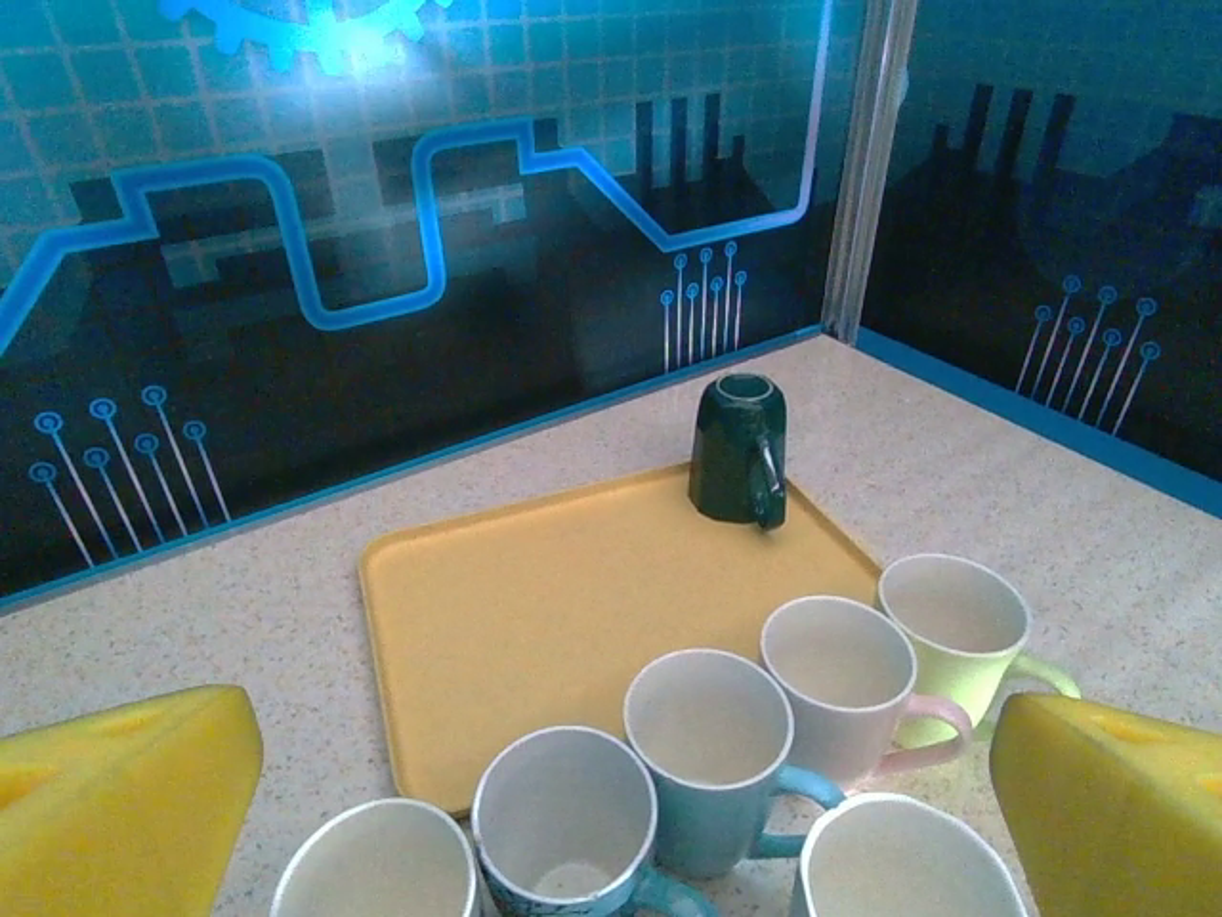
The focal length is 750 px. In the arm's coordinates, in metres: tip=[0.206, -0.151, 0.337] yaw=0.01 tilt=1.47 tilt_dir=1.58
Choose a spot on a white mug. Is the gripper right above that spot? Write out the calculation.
White mug: at (392, 858)
Where the gripper would land: below the picture
Gap right in the picture ≈ -0.102 m
Gap up in the picture ≈ 0.122 m
Picture right, in the arm's axes = (cos(yaw), sin(yaw)) = (cos(0.01), sin(0.01)) = (1.000, 0.010)
Picture up, in the arm's axes = (-sin(yaw), cos(yaw)) = (-0.010, 1.000)
Move = gap right × picture right + gap up × picture up = -0.102 × (1.000, 0.010) + 0.122 × (-0.010, 1.000) = (-0.103, 0.121) m
Goal = tip + move = (0.206, -0.151) + (-0.103, 0.121) = (0.103, -0.030) m
Length of the move = √((-0.103)² + 0.121²) = 0.159 m
Lined up (within 0.02 m)? 0.159 ≥ 0.02, so no
